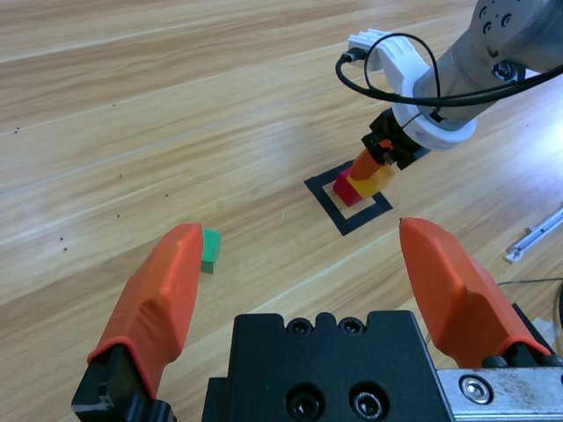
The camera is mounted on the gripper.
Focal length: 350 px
[request] What's the camera depth reading for the surface at (71,86)? Tell me briefly.
[reply] Roughly 0.539 meters from the viewpoint.
[request] Let me know the depth of the surface at (41,69). Tell me briefly.
[reply] It's 0.545 meters away.
[request] How far back from the lens is the surface at (38,374)? Tell me briefly.
[reply] The surface at (38,374) sits about 0.351 meters away.
[request] If I drew a straight line from the surface at (358,71) to the surface at (108,99), how long would it be? Tell me briefly.
[reply] I'd say 0.451 meters.
[request] The surface at (481,188) is how far from the camera? Tell me briefly.
[reply] 0.581 meters or so.
[request] Measure how far the surface at (481,188) and the surface at (309,232) are from each other. Tell me briefly.
[reply] Close to 0.322 meters.
[request] Which is farther from the spot the photo was taken from, the surface at (358,71) or the surface at (309,232)? Tell me briefly.
[reply] The surface at (358,71) is farther.
